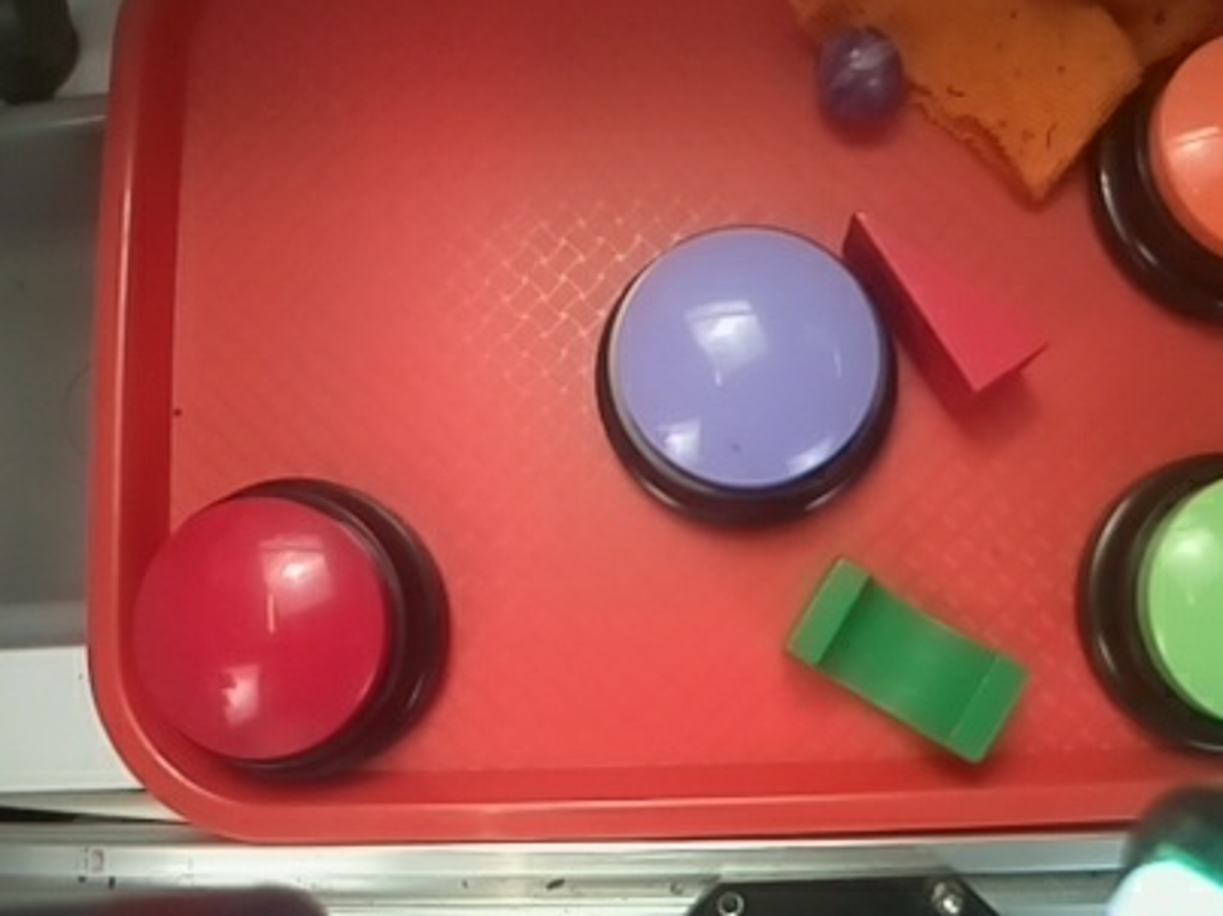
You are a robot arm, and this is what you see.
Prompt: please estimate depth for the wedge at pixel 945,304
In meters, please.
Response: 0.268 meters

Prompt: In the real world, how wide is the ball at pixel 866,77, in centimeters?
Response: 2.6 centimeters

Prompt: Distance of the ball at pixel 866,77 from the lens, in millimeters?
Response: 285 millimeters

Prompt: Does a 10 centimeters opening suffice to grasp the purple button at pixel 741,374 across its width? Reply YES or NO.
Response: YES

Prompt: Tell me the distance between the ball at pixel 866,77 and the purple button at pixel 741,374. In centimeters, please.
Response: 9.9 centimeters

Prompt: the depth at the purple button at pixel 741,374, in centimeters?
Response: 26.8 centimeters

